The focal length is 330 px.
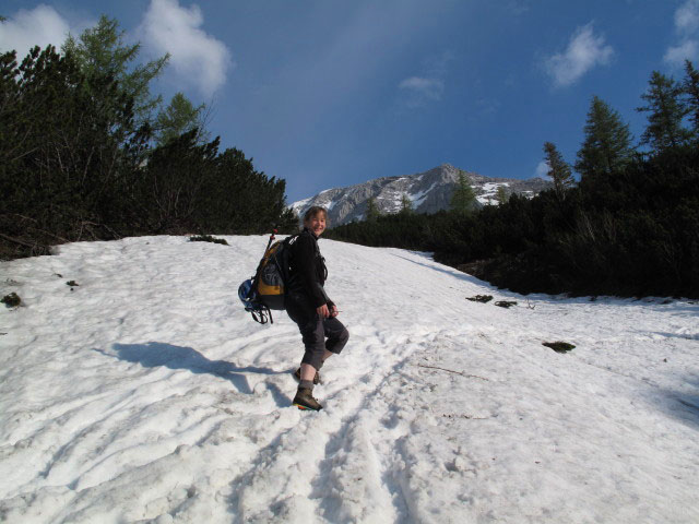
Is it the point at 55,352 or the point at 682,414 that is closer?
the point at 682,414

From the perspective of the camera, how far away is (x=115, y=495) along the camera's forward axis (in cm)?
166

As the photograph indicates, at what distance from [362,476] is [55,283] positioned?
5710 millimetres

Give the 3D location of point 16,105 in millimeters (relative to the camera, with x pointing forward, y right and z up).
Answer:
(5617, -5631, 2654)

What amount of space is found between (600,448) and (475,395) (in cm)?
88

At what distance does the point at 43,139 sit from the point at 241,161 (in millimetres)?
11083

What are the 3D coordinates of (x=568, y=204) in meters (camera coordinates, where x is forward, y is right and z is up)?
(12.15, 8.02, 2.10)

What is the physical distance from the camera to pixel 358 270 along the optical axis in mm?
8938

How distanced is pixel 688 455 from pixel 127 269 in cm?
758

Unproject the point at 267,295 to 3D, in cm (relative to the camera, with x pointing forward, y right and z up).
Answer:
(278, -69, -28)

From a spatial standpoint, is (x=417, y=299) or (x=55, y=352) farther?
(x=417, y=299)

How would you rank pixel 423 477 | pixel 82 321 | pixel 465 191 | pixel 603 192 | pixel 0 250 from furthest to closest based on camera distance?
1. pixel 465 191
2. pixel 603 192
3. pixel 0 250
4. pixel 82 321
5. pixel 423 477

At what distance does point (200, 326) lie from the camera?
434 centimetres

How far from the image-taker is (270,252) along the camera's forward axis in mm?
2889

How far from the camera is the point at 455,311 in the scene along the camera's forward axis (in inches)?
248

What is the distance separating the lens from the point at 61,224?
22.5 feet

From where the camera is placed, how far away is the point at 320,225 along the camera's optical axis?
289cm

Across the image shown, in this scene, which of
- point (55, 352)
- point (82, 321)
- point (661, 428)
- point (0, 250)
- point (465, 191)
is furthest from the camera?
point (465, 191)

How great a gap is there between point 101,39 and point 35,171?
12.3m

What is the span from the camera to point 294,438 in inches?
85.9

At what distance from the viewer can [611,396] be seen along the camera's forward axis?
117 inches

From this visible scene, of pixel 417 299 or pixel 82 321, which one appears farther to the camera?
pixel 417 299

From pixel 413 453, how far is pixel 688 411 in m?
2.47
